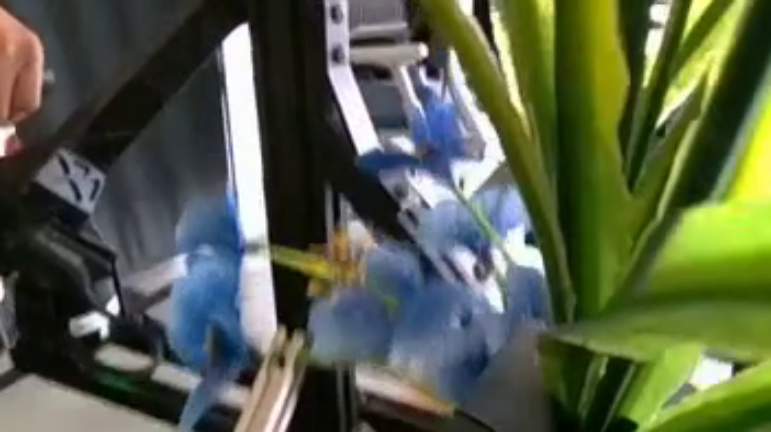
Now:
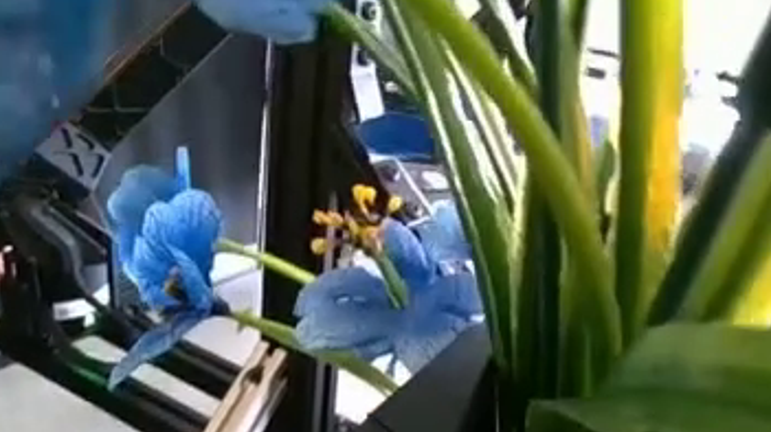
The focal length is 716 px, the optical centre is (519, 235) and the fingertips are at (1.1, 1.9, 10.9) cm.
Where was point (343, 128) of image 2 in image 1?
[329, 124]
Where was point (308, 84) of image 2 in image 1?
[289, 88]
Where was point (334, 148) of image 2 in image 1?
[324, 141]
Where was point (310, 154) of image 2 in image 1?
[301, 152]
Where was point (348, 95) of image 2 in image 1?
[328, 93]
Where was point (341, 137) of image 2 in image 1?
[328, 132]
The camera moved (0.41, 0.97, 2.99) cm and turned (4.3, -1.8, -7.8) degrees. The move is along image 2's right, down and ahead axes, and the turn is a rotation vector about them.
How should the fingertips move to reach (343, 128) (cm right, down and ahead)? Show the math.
In image 1: (329, 124)
Lens distortion: small
With the camera's turn undone = (329, 124) rotated by (-4.3, 1.8, 7.8) degrees = (367, 156)
Parallax in y = 156 - 128 = 28 px
Pixels from centre = 156 - 235 = -79 px
Depth = (focal length × move down - pixels from centre × move ahead) / parallax = (716 × 0.97 - (-79) × 2.99) / 28 = (694.52 - (-236.21)) / 28 = 930.73 / 28 = 33.2 cm
Right of the camera = (x - centre x) × depth / focal length = (343 - 519) × 33.2 / 716 = -8.2 cm
Down from the camera = (y - centre y) × depth / focal length = (128 - 235) × 33.2 / 716 = -5.0 cm
From the fingertips = (right, down, depth) - fingertips = (-8.2, -5.0, 33.2) - (1.1, 1.9, 10.9) = (-9.3, -6.9, 22.3) cm
Between the fingers? no
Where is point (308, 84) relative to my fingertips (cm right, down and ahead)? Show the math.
In image 1: (289, 88)
Lens distortion: small
With the camera's turn undone = (289, 88) rotated by (-4.3, 1.8, 7.8) degrees = (334, 117)
Parallax in y = 117 - 84 = 33 px
Pixels from centre = 117 - 235 = -118 px
Depth = (focal length × move down - pixels from centre × move ahead) / parallax = (716 × 0.97 - (-118) × 2.99) / 33 = (694.52 - (-352.82)) / 33 = 1047.34 / 33 = 31.7 cm
Right of the camera = (x - centre x) × depth / focal length = (308 - 519) × 31.7 / 716 = -9.3 cm
Down from the camera = (y - centre y) × depth / focal length = (84 - 235) × 31.7 / 716 = -6.7 cm
From the fingertips = (right, down, depth) - fingertips = (-9.3, -6.7, 31.7) - (1.1, 1.9, 10.9) = (-10.4, -8.6, 20.8) cm
Between the fingers? no
